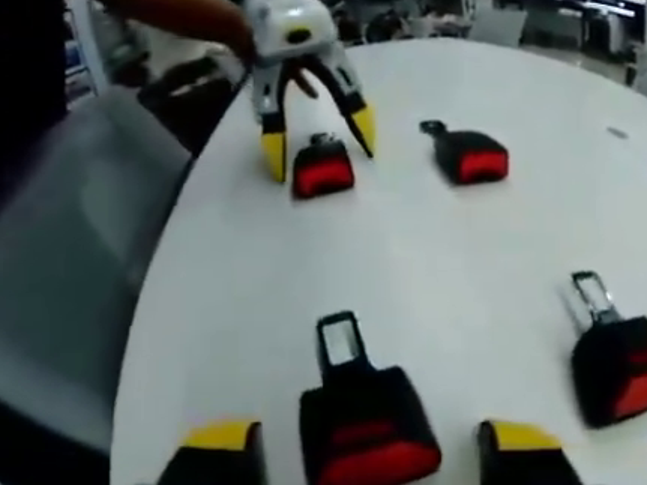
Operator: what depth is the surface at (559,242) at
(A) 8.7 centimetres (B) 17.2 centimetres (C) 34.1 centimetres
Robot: B
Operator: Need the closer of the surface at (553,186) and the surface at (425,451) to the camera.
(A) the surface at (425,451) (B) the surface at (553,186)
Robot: A
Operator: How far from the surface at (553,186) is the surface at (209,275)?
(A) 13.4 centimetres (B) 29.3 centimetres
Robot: B
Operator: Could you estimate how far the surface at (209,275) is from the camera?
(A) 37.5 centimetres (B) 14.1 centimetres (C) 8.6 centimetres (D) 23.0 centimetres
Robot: D
